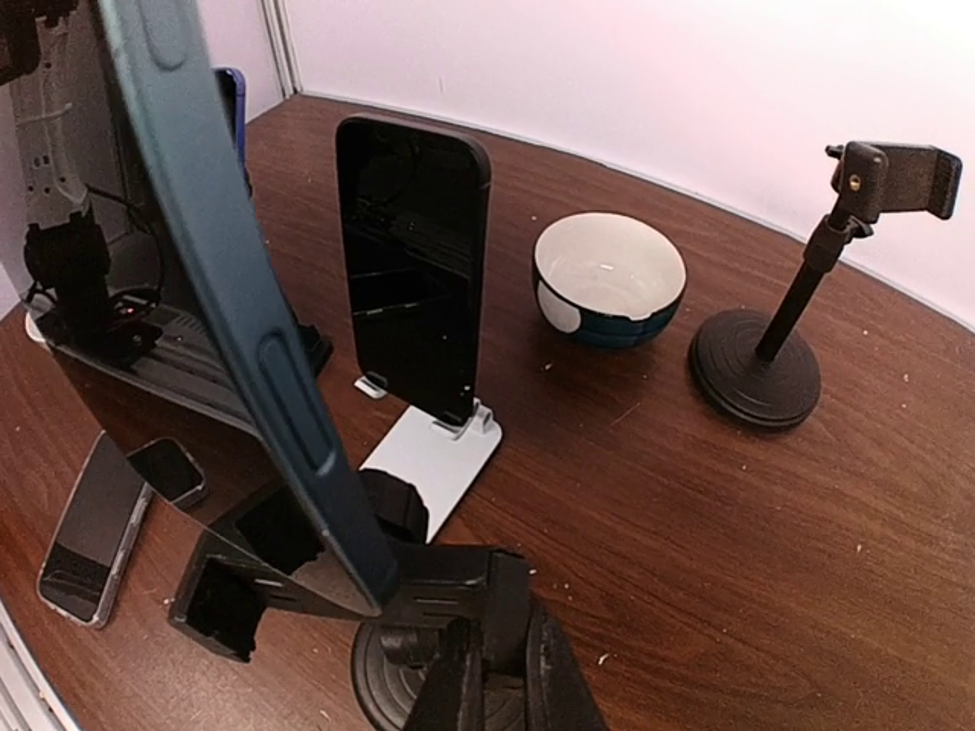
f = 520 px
Lining my fingers up with the black phone at pixel <415, 181> takes a sideways move of 32 millimeters left.
The approach-axis offset between the TCP and the bowl at pixel <607, 274> is 336 millimeters.
The lateral shift required before the jaws line up with the bowl at pixel <607, 274> is 87 millimeters right.
To center on the black stand at pixel <753, 366>, the arm must translate right.
The remaining forward travel before the fingers are even with the black phone at pixel <415, 181> is 135 millimeters.
In the pointing direction, the distance still to close between the jaws and the black stand at pixel <753, 366> is 262 millimeters.
